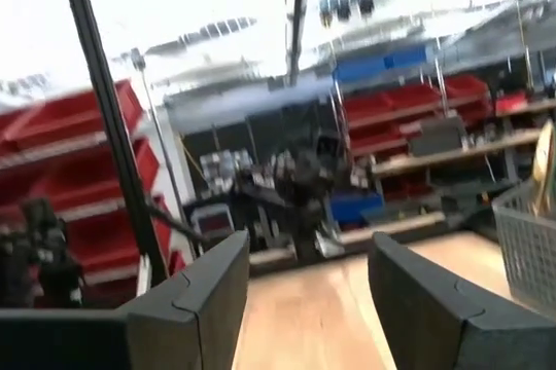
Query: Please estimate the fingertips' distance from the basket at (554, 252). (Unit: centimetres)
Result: 39.7
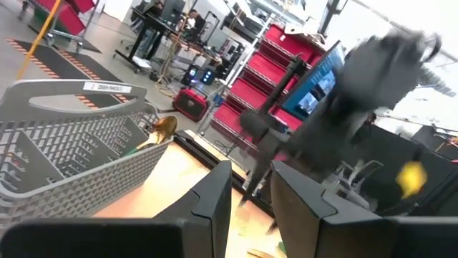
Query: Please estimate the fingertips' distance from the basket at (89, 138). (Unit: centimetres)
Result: 35.5
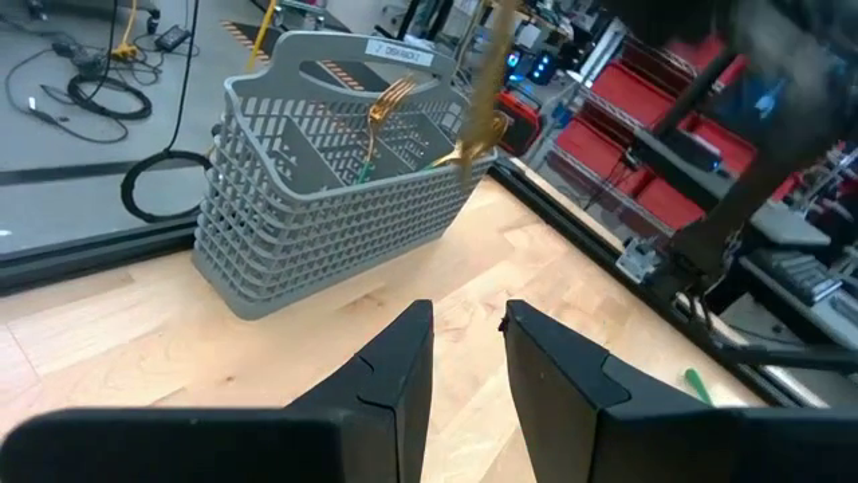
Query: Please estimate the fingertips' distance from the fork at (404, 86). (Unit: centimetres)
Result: 36.4
